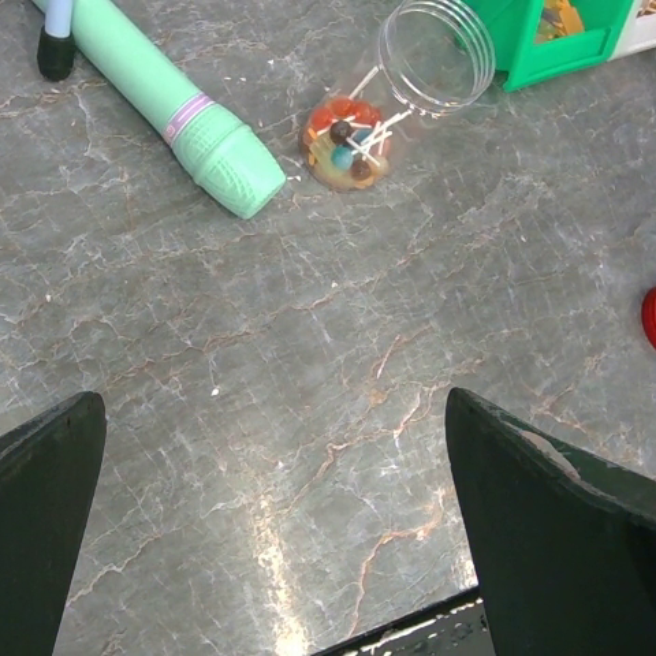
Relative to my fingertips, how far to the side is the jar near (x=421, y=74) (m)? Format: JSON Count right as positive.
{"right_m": 0.076}
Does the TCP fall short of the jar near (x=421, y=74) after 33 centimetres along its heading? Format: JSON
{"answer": false}
